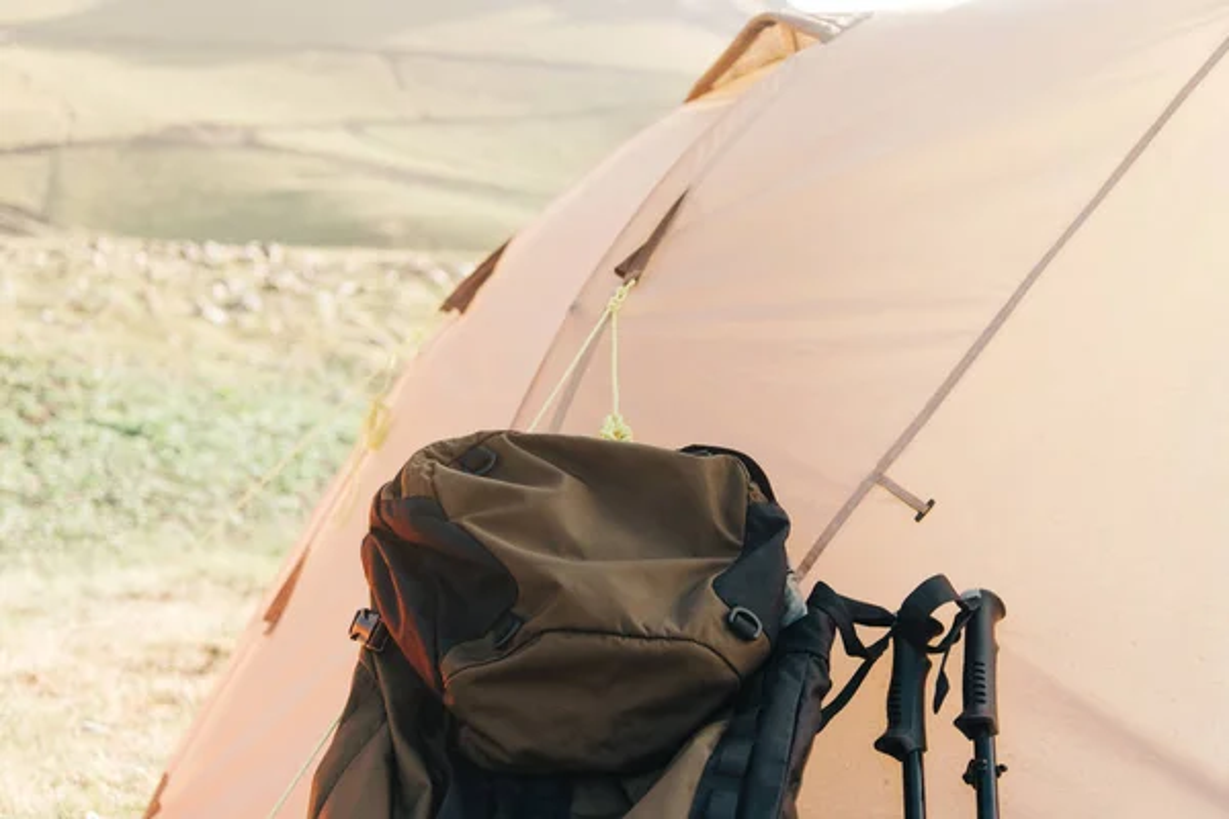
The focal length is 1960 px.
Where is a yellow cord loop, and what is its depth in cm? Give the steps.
Position in the image: (615, 416)
Edges: (601, 435), (619, 285)
Size in pixels = √((619 − 601)² + (435 − 285)²) = 151 px
Physical size ≈ 15.9 cm
Depth = focal length × physical size ÷ size in pixels = 1960 × 15.9 ÷ 151 = 206.4 cm
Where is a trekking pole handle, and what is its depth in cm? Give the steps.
Position in the image: (982, 668)
Edges: (976, 738), (986, 590)
Size in pixels = √((986 − 976)² + (738 − 590)²) = 148 px
Physical size ≈ 12.7 cm
Depth = focal length × physical size ÷ size in pixels = 1960 × 12.7 ÷ 148 = 168.2 cm
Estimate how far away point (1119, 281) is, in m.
1.941
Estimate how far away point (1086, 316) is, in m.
1.936
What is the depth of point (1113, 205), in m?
1.991
